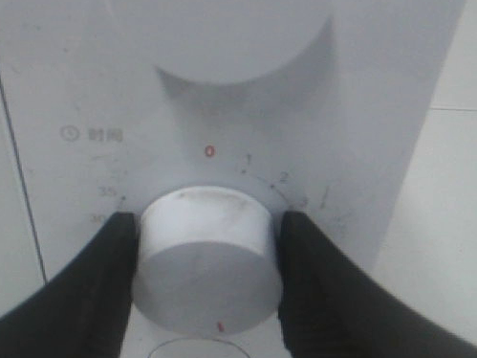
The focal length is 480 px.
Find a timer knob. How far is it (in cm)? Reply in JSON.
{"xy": [205, 266], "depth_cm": 10.9}
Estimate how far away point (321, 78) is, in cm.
10.0
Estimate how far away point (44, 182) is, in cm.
12.0
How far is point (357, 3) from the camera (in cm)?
9.2
